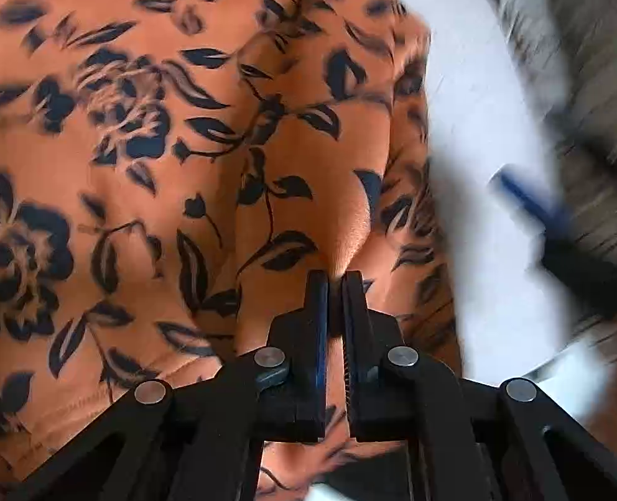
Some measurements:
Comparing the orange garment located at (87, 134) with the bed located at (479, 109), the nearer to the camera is the orange garment.
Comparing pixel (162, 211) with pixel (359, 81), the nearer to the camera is pixel (162, 211).
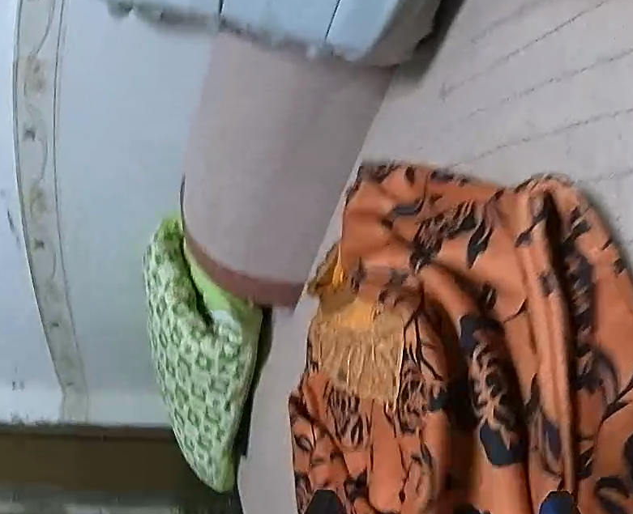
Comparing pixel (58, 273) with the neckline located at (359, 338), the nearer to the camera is the neckline located at (359, 338).
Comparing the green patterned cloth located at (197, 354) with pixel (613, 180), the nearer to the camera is pixel (613, 180).
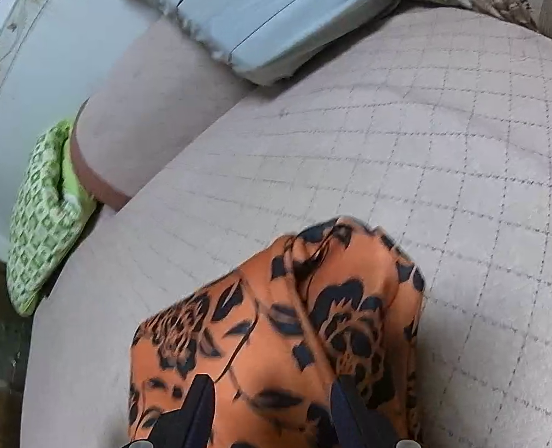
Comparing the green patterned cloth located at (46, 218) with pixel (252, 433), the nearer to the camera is pixel (252, 433).
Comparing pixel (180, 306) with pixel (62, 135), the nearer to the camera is pixel (180, 306).
